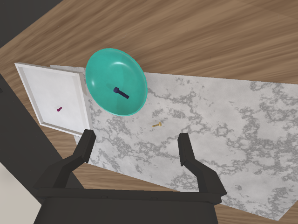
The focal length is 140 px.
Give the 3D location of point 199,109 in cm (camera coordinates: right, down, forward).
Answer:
(10.2, -0.6, 27.8)

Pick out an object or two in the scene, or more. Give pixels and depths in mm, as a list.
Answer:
- bolt (158, 124): 317 mm
- tray (56, 95): 388 mm
- bowl (119, 75): 295 mm

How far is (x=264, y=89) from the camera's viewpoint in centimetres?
22.8

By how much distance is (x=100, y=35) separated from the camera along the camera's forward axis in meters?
0.27

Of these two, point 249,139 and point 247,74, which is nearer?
point 247,74

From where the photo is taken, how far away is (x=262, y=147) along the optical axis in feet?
0.90

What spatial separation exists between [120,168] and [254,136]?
0.38m

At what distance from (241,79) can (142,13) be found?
20.2cm

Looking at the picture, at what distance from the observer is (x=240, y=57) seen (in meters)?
0.22

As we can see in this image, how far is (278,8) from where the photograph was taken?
181 mm

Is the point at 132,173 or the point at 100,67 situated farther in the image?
the point at 132,173

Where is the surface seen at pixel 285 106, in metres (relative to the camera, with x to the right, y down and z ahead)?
(0.229, -0.009, 0.230)

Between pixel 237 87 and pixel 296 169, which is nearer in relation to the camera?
pixel 237 87

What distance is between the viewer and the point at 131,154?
41.0 centimetres

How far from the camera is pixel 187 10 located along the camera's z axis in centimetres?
21.2

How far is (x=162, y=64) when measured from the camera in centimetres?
26.2

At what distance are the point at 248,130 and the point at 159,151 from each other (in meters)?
0.21

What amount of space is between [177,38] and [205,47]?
0.05m
